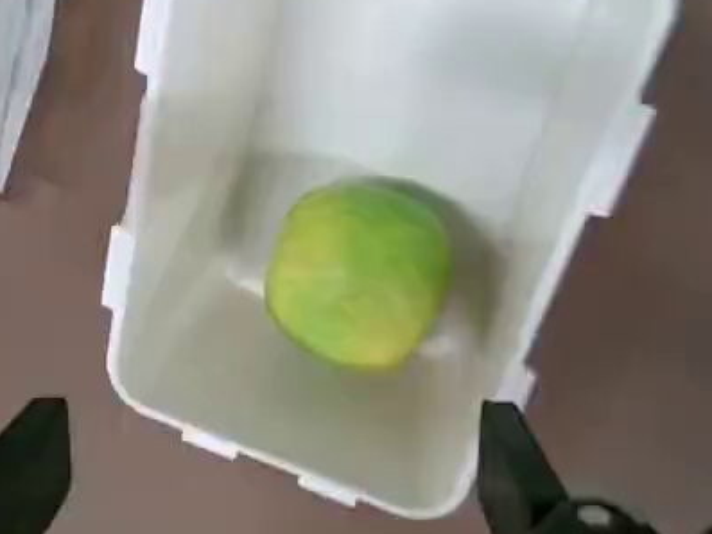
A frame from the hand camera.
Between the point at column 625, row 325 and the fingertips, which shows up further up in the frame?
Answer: the point at column 625, row 325
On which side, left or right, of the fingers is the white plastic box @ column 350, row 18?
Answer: right
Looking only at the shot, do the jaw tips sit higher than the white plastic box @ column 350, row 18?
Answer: no
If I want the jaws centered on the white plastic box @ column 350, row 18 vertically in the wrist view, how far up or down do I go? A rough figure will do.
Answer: 0.10 meters up
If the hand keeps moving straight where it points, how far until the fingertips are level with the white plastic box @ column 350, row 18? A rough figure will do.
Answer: 0.17 meters
